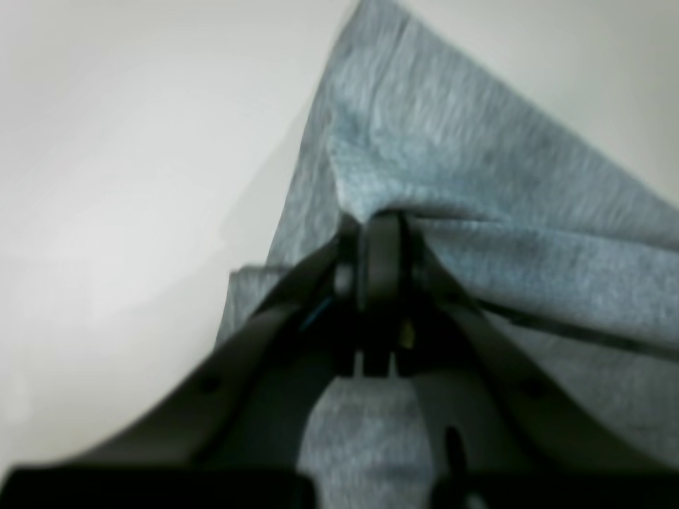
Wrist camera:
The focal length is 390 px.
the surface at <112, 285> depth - 15.6 cm
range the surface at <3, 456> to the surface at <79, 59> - 15.1 cm
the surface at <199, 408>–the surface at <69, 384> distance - 12.8 cm
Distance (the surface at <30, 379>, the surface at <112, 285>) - 4.5 cm
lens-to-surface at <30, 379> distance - 15.4 cm
